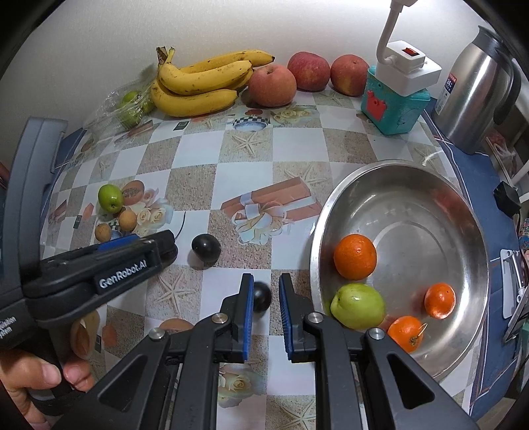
Prompt: Sweeping your eyes left to right across the picture, which one do you see second, the small dark fruit at 206,247 or the green apple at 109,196?
Response: the small dark fruit

Prompt: If an object sitting exactly at the photo's centre swapped places with the steel bowl at 425,232, which way would that object move, left or right?
Response: right

Prompt: If the image is given a quarter turn counterclockwise, would the green apple end up above or below the small dark fruit at 206,247?
Response: below

Prompt: To keep the part of the steel bowl at 425,232 in the shot while discarding one half, right or left, which half goes?
Response: left

